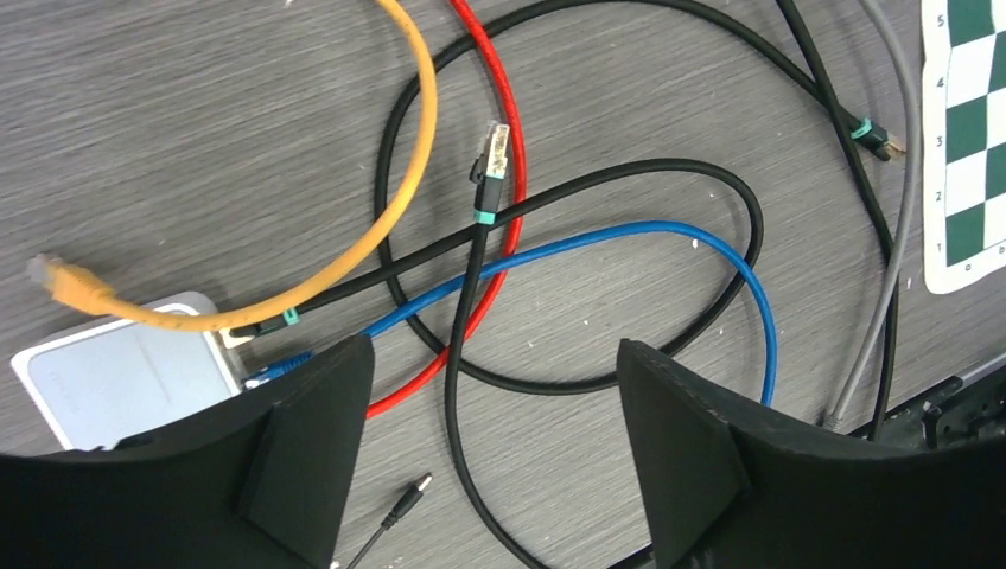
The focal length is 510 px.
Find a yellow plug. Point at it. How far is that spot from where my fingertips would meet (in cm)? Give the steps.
Where the fingertips would meet: at (492, 349), depth ≈ 14.9 cm
Yellow plug: at (75, 285), depth ≈ 19.4 cm
Forward = object depth − fingertip depth = 19.4 − 14.9 = 4.5 cm
Right of the fingertips ≈ -16.1 cm
Down from the fingertips ≈ -1.9 cm
Total distance = √(forward² + right² + down²) = √(4.5² + (-16.1)² + (-1.9)²) = 16.8 cm
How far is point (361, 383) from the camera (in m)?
0.138
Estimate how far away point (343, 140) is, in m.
0.234
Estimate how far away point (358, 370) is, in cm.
13.6
